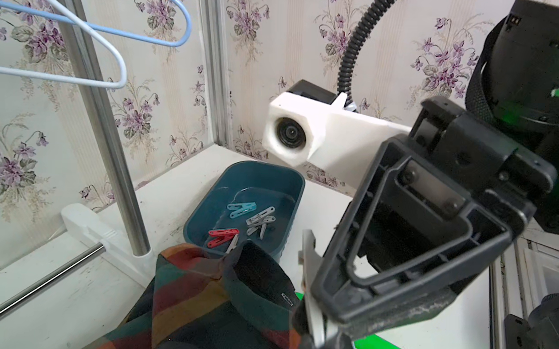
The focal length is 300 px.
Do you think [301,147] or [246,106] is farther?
[246,106]

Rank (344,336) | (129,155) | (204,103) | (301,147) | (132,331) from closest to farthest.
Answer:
(344,336), (301,147), (132,331), (129,155), (204,103)

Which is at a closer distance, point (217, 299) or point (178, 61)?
point (217, 299)

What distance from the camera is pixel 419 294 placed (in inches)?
4.24

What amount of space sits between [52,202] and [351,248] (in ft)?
2.019

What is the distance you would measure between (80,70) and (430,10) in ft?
1.734

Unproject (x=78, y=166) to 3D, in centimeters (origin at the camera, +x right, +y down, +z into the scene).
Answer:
(-34.8, -1.1, 59.6)

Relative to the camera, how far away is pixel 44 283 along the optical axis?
1.571 ft

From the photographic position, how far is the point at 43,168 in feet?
1.815

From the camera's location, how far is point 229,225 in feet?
1.932

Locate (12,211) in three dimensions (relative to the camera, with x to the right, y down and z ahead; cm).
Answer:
(-40.2, 5.4, 53.1)

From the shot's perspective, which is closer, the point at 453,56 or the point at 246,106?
the point at 453,56

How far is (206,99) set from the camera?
32.60 inches

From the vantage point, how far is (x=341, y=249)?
11.2cm

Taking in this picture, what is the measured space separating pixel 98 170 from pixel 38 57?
0.636 ft

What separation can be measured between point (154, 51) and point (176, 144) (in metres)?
0.203

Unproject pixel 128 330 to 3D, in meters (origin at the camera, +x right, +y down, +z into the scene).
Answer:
(-0.129, 0.129, 0.285)

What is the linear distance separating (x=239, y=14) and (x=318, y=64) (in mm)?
215

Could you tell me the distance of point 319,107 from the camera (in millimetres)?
167

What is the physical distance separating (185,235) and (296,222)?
0.699 ft

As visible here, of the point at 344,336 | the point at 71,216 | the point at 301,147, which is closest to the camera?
the point at 344,336

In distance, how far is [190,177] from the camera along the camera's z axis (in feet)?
2.362

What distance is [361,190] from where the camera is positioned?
125 mm
